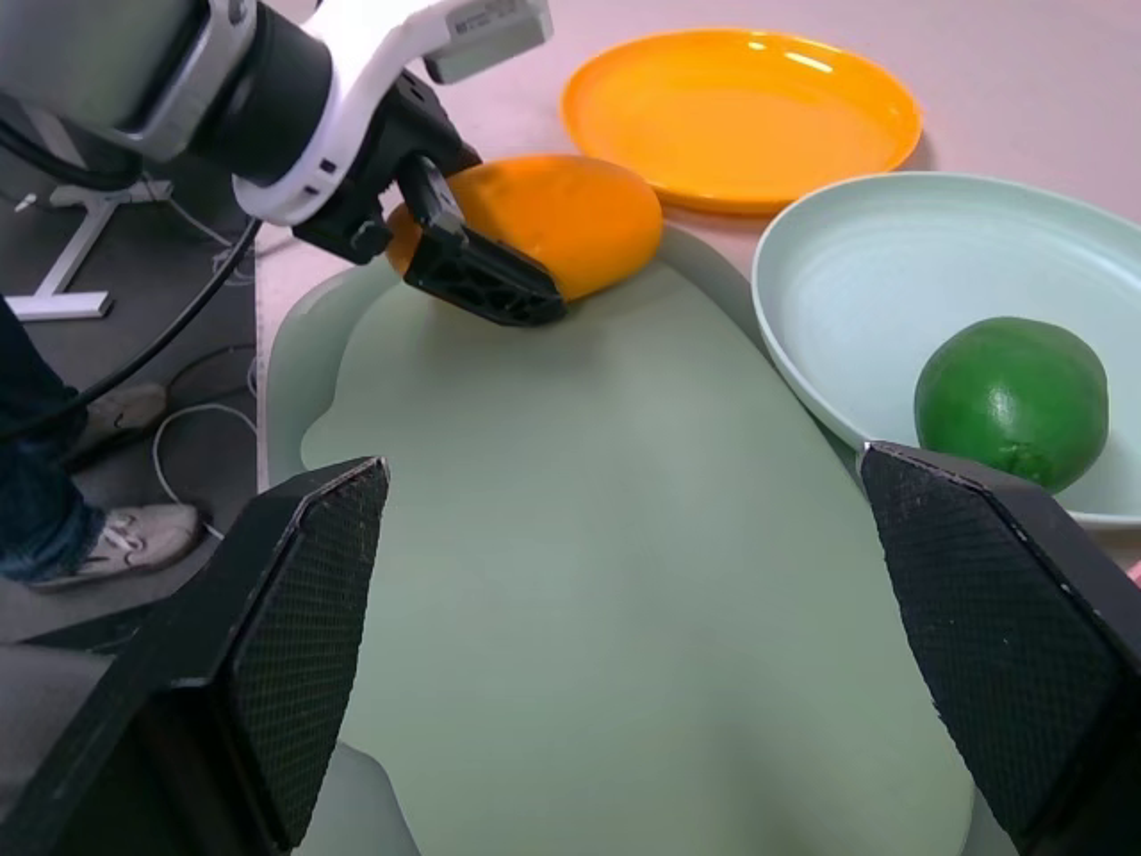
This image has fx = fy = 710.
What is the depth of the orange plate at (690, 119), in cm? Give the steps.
Physical span ≈ 18.4 cm
Opposite edges: (561, 112), (920, 134)
Span in pixels = √((920 - 561)² + (134 - 112)²) = 360 px
Distance from the camera = focal length × physical span / span in pixels = 710 × 18.4 / 360 = 36.3 cm
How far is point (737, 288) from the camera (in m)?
0.30
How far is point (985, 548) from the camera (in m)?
0.07
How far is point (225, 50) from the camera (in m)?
0.19
